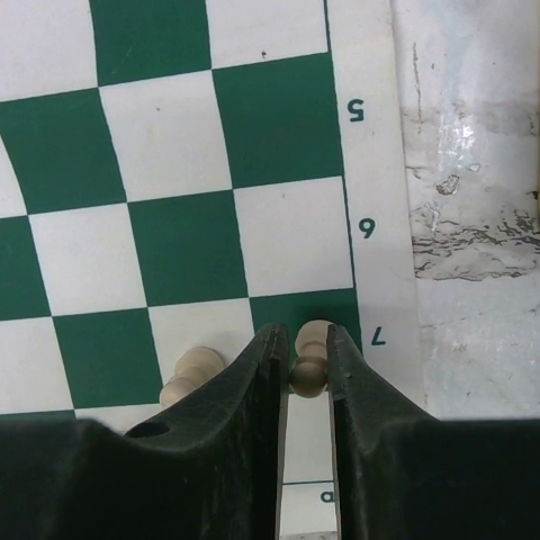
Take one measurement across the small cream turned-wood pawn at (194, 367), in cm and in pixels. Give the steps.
Actual span ≈ 2.3 cm
Opposite edges: (160, 392), (216, 352)
Span in the image = √((216 - 160)² + (392 - 352)²) = 69 px
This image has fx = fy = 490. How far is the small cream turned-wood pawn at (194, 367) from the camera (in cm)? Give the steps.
Distance from the camera = focal length · actual span / span in the image = 490 · 2.3 / 69 = 16.3 cm
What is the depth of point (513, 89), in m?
0.148
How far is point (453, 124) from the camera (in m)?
0.152
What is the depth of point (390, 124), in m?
0.152
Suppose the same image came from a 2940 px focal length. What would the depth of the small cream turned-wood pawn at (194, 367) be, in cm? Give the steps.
Distance from the camera = focal length · actual span / span in the image = 2940 · 2.3 / 69 = 98.0 cm
